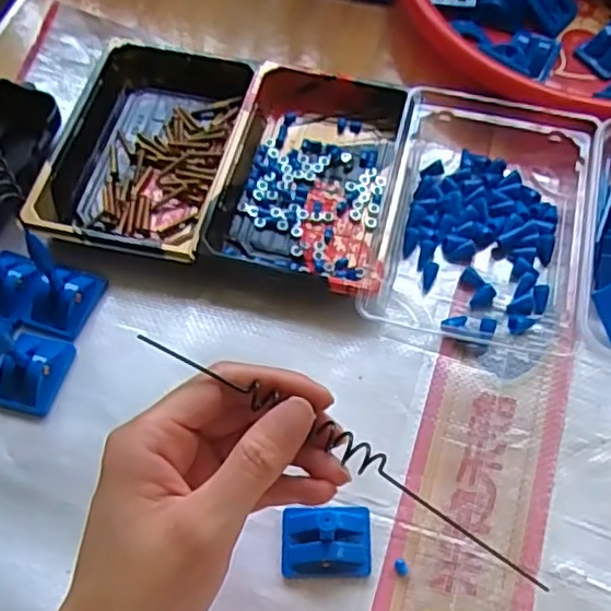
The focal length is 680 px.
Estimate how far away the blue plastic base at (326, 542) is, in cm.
33.7
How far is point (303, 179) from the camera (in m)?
0.41
